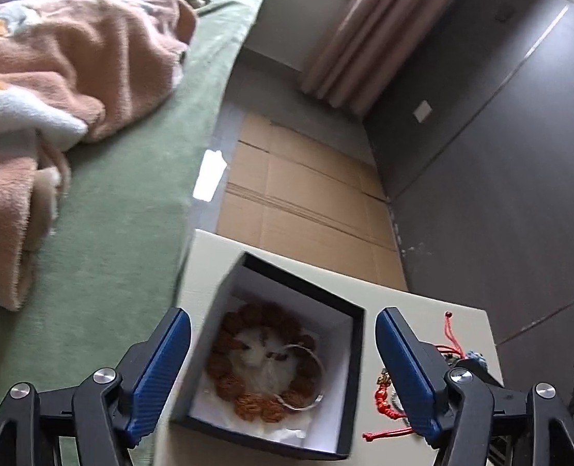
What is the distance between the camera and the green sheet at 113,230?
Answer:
9.1 inches
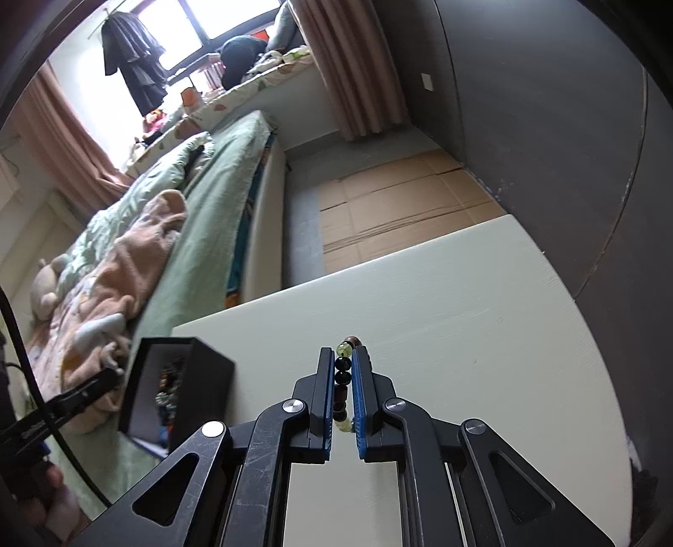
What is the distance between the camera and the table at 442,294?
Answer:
8.2 inches
